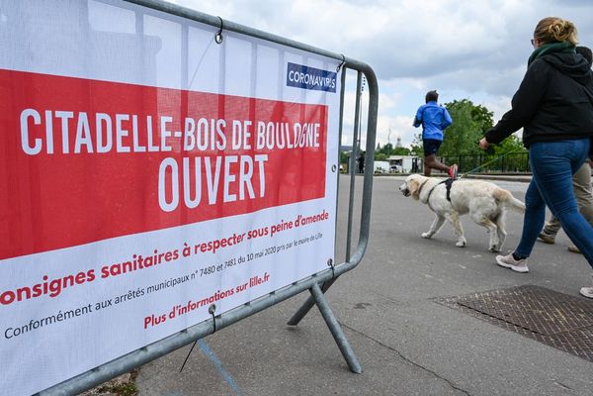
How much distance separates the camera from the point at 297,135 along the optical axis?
238 centimetres

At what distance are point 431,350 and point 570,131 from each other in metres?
2.26

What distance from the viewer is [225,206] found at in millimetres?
1997

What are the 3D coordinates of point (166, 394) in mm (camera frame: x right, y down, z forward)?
(-656, 991, 2316)

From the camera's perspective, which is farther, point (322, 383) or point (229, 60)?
point (322, 383)

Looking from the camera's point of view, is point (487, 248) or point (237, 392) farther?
point (487, 248)

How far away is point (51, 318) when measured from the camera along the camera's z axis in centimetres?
145

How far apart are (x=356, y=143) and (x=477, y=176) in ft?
68.2

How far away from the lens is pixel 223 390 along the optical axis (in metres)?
2.36

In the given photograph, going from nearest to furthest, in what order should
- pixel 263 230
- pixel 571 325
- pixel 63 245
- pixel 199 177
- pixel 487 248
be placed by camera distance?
1. pixel 63 245
2. pixel 199 177
3. pixel 263 230
4. pixel 571 325
5. pixel 487 248

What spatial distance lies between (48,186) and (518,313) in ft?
11.2

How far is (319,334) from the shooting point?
3090 millimetres

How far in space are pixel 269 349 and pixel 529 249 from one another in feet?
10.4

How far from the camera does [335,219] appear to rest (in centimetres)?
274

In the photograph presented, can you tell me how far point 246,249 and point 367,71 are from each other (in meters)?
1.32

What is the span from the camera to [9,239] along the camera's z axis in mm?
1338

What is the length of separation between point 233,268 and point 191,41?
0.98 m

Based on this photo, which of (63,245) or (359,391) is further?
(359,391)

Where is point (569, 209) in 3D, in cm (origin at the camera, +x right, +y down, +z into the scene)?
(226, 9, 379)

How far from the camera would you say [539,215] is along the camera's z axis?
4.56 meters

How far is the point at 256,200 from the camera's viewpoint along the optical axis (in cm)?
215

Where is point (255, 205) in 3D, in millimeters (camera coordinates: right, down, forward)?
(-192, 35, 2148)

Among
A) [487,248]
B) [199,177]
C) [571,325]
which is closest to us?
[199,177]
